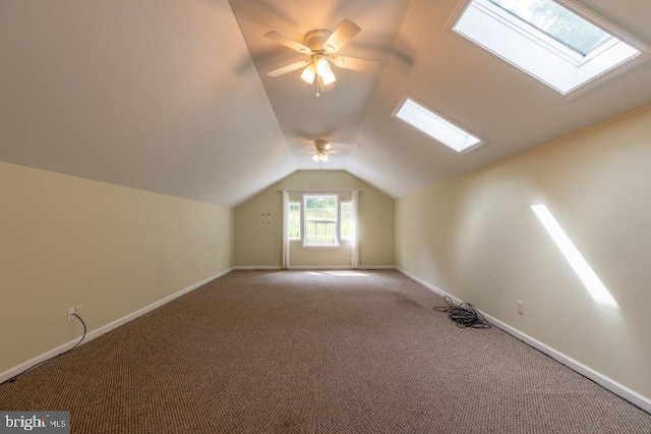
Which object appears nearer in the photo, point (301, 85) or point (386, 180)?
point (301, 85)

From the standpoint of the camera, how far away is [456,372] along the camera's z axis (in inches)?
86.6

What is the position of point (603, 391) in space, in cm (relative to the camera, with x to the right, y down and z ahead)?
(178, 112, 193)

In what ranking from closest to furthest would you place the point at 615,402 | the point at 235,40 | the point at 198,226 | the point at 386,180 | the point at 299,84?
the point at 615,402 → the point at 235,40 → the point at 299,84 → the point at 198,226 → the point at 386,180

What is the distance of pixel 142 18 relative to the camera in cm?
182

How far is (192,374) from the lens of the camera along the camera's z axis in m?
2.17

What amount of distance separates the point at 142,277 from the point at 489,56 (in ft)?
13.6

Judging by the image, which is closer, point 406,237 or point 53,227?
point 53,227

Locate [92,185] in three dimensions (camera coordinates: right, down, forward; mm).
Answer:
(-2217, -295, 2857)

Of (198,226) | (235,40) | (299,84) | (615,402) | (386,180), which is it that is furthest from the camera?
(386,180)

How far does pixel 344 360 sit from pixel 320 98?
2743 mm

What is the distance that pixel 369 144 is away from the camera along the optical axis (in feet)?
16.2

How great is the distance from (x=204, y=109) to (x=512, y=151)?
3.05 meters

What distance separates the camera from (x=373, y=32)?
2346 millimetres

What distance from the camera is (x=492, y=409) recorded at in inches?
68.6

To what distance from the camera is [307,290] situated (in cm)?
507

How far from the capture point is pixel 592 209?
2111 millimetres

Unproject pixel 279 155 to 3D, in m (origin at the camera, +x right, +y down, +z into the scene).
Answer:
(-0.86, -1.15, 5.61)

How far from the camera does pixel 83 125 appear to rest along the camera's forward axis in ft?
7.24

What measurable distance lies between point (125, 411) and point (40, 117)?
1889mm

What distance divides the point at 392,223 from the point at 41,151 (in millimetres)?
6711

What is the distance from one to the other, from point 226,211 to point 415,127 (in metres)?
4.87

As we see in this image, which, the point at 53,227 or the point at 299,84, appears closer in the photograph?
the point at 53,227
